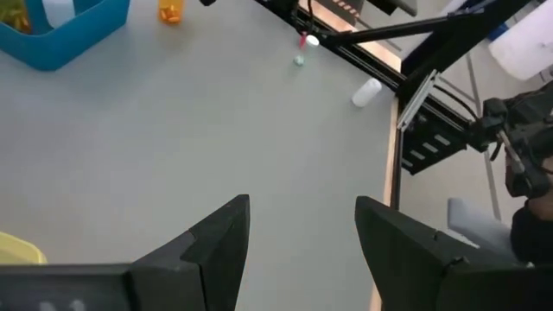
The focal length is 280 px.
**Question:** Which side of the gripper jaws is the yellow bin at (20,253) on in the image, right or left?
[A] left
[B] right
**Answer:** [A]

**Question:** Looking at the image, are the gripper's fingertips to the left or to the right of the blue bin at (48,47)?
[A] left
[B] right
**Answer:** [B]

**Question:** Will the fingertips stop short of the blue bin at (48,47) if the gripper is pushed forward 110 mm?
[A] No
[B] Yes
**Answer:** [B]

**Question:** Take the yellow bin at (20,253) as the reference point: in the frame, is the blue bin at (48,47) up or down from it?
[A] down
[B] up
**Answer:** [B]

